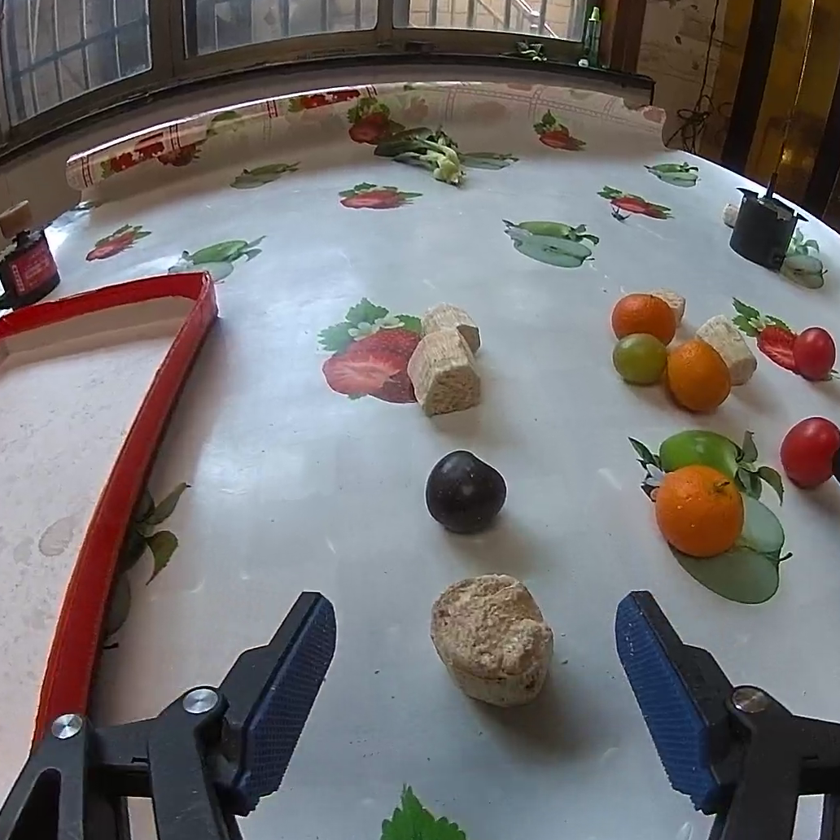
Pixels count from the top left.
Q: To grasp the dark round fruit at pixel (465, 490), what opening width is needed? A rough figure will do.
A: 1 inch.
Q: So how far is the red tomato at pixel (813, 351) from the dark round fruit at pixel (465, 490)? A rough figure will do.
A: 10 inches.
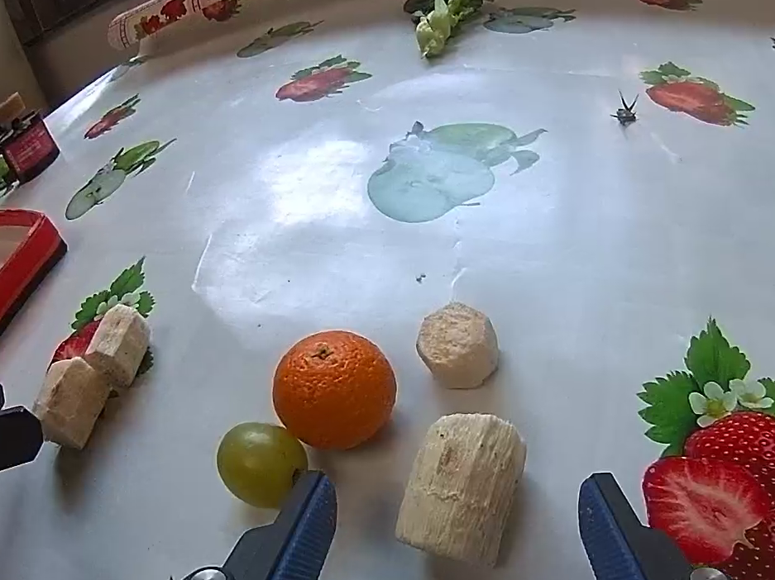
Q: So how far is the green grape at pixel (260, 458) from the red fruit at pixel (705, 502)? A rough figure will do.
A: 5 inches.
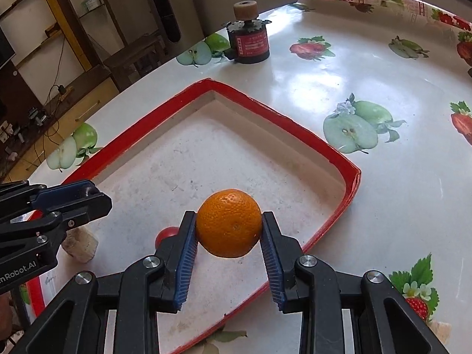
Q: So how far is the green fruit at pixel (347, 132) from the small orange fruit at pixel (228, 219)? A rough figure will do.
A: 7 inches.
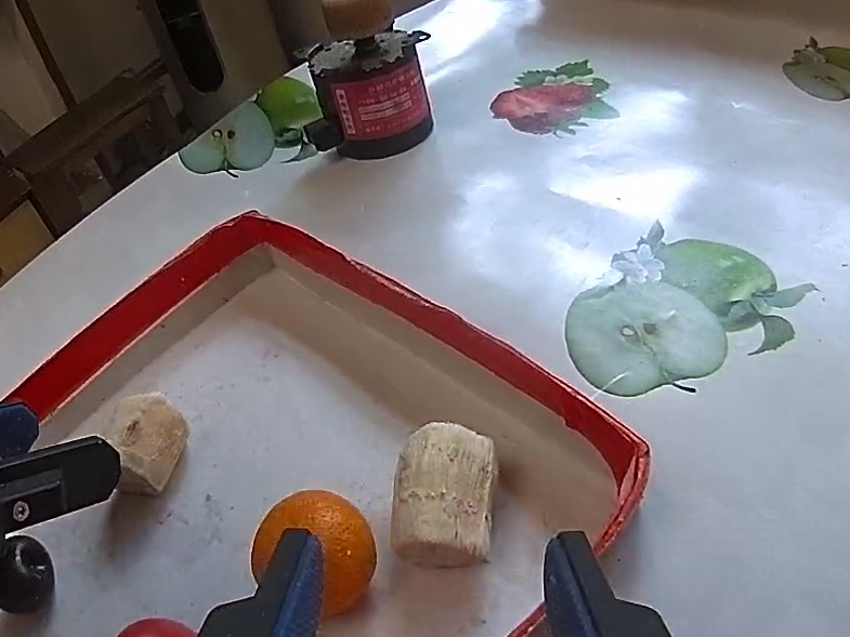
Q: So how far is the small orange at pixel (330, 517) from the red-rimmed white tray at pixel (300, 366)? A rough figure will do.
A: 4 inches.
